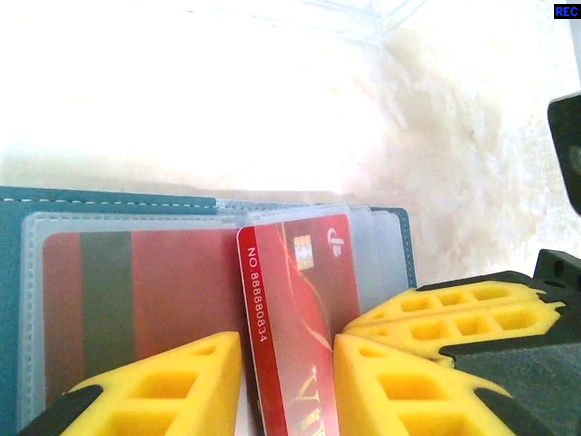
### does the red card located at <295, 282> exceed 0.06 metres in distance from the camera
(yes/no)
Yes

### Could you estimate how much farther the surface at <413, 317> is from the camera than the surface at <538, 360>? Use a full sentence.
From the viewpoint, the surface at <413, 317> is farther than the surface at <538, 360> by approximately 0.031 metres.

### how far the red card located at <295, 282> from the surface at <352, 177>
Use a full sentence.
As the crow flies, the red card located at <295, 282> to the surface at <352, 177> is 0.063 metres.

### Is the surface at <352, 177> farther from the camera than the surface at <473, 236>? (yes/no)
No

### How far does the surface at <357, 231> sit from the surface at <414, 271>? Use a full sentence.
The surface at <414, 271> and the surface at <357, 231> sit about 0.051 metres from each other.

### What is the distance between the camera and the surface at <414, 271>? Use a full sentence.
In camera coordinates, the surface at <414, 271> has a depth of 0.175 metres.

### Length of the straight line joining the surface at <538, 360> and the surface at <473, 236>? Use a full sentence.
A straight line from the surface at <538, 360> to the surface at <473, 236> would be 0.151 metres long.

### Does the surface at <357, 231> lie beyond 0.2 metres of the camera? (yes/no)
No

